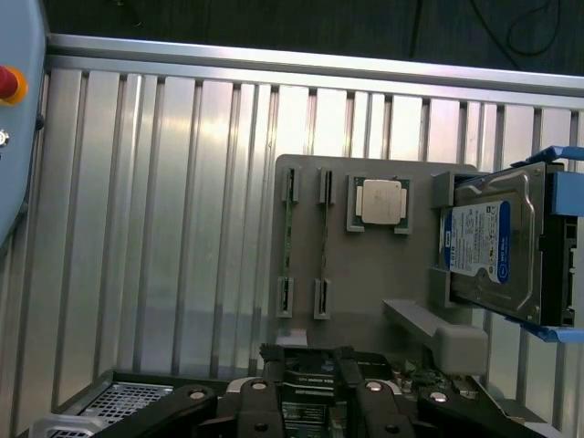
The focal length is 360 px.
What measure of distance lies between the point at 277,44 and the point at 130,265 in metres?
1.071

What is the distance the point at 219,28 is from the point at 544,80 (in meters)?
1.103

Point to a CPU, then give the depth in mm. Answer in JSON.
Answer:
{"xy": [380, 203], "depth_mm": 350}

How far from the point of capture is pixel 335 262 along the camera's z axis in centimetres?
36.2

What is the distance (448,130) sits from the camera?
0.374m

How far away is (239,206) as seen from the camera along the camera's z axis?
0.369 m

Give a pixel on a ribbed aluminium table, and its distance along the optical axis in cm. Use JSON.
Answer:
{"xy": [163, 229], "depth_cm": 36.6}

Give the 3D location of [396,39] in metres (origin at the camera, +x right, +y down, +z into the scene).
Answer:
(0.359, -0.626, 1.215)

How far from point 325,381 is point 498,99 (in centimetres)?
33.2

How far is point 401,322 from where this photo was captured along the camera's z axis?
309 mm

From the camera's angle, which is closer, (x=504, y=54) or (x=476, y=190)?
(x=476, y=190)

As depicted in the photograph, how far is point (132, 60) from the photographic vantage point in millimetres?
372

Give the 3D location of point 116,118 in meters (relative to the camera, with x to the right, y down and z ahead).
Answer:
(-0.183, -0.110, 0.372)

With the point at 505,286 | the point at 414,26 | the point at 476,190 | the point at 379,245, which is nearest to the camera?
the point at 505,286

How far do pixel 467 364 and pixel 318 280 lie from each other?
0.504 ft

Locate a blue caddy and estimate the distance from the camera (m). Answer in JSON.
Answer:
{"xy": [568, 193], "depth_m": 0.213}

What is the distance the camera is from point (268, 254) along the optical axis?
367mm

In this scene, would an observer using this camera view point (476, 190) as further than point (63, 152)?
No

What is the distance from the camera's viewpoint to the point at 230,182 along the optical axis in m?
0.370

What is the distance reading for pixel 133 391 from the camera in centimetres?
34.1
